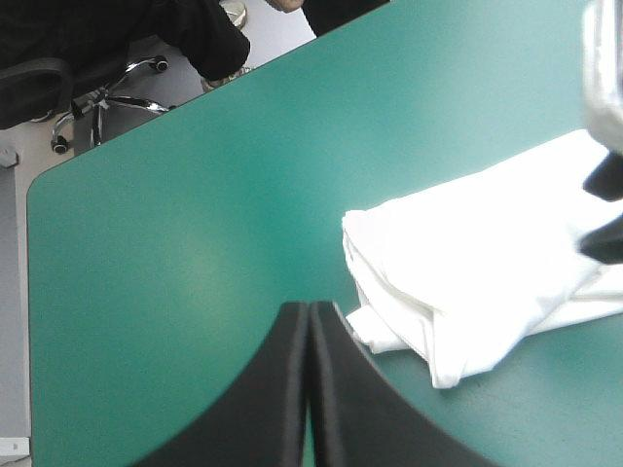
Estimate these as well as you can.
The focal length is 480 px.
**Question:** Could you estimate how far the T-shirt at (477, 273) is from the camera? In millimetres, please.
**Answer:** 444 millimetres

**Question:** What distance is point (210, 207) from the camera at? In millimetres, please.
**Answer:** 574 millimetres

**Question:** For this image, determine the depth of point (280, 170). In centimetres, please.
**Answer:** 56.8 centimetres

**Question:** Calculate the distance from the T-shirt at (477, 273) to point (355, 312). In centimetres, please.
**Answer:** 11.8 centimetres

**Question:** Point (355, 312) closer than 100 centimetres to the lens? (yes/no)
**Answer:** Yes

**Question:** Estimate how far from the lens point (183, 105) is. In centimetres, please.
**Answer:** 66.9 centimetres

